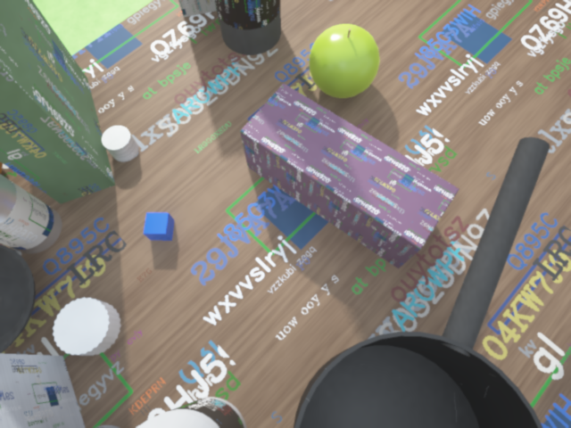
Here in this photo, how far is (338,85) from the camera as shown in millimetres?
421

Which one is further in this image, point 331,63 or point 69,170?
point 331,63

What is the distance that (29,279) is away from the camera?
0.357 meters

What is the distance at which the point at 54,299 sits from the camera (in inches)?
15.16

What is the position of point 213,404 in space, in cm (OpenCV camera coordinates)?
(-5.6, 14.9, 30.7)

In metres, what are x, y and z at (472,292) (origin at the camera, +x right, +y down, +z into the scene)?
(0.135, 0.056, 0.285)

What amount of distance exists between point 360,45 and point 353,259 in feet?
0.722

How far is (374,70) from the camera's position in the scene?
42.3 cm

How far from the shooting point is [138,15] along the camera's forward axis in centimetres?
51.6

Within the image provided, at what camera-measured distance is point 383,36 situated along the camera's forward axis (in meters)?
0.500

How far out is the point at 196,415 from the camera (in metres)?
0.246

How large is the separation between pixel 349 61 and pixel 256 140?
0.135 m

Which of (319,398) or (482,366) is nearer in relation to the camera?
(482,366)

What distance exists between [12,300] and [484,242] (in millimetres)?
427

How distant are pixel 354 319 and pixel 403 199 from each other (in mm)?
124

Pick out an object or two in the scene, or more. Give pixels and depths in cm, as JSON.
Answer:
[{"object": "cube", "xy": [159, 226], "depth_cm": 38.7}, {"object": "box", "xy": [345, 175], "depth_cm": 34.9}]

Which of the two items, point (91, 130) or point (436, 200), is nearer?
point (436, 200)

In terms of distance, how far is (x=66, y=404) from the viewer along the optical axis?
13.15 inches
